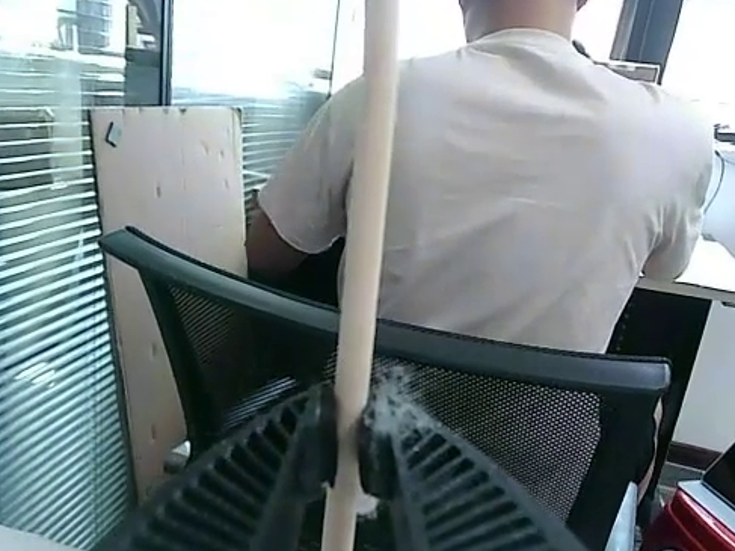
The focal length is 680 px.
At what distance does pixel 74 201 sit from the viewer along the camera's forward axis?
113.0cm

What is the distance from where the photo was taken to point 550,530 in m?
0.090

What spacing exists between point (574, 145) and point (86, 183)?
2.658ft

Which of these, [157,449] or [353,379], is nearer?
[353,379]

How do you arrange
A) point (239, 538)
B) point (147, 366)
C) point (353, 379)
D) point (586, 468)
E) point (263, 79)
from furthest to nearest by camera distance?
point (263, 79)
point (147, 366)
point (586, 468)
point (353, 379)
point (239, 538)

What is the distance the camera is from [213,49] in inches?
56.54

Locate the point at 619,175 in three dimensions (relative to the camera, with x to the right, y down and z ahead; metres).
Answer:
(0.270, -0.107, 0.728)

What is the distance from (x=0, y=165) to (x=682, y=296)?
1.460 metres

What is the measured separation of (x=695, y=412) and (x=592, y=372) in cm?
178.9

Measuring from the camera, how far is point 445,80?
2.406 ft

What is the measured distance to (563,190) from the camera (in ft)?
2.388

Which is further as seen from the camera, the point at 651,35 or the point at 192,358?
the point at 651,35

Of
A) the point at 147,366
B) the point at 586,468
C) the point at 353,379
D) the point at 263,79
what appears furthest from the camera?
the point at 263,79

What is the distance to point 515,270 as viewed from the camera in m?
0.735

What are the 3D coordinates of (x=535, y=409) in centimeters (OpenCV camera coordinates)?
(13.5, 10.8, 54.3)

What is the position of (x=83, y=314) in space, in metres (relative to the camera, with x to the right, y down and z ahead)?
(-0.487, 0.068, 1.182)

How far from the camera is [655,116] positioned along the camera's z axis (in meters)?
0.738

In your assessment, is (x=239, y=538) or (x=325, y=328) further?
(x=325, y=328)

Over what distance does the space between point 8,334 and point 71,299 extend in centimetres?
13.4

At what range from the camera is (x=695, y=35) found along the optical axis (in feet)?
5.938

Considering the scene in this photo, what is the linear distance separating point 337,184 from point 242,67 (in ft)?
2.863

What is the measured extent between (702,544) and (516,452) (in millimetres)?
779

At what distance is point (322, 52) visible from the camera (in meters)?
1.967
